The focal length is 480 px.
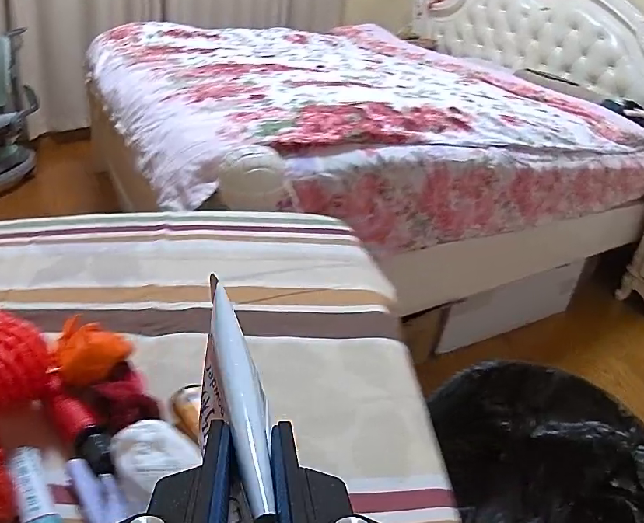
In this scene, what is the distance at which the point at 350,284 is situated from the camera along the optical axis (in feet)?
1.28

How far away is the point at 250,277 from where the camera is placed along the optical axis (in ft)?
1.25

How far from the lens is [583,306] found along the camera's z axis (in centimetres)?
159.1

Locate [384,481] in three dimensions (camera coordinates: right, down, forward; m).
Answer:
(0.036, 0.115, 0.234)

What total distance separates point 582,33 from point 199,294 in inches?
91.75

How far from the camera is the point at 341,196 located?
0.75 m

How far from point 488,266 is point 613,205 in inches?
23.83

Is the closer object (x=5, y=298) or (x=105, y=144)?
(x=5, y=298)

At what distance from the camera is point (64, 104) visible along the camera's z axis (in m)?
2.45

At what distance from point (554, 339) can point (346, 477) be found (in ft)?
4.58

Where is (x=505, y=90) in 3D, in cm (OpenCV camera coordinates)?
(68.8, -63.7, 160.4)

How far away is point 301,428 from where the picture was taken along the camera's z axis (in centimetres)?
25.7

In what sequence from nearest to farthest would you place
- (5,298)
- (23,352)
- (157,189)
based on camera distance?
1. (23,352)
2. (5,298)
3. (157,189)

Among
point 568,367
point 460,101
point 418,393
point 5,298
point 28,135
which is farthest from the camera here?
point 28,135

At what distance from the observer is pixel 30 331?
8.54 inches

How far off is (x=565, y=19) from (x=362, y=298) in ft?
7.57

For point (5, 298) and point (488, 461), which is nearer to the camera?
point (5, 298)

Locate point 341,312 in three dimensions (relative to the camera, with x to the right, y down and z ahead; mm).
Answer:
(15, 37, 355)

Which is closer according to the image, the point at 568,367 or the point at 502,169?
the point at 502,169

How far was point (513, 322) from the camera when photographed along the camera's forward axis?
138.8cm

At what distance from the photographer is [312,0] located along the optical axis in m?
2.92

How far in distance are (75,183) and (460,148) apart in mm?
1854

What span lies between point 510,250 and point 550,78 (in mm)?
1186
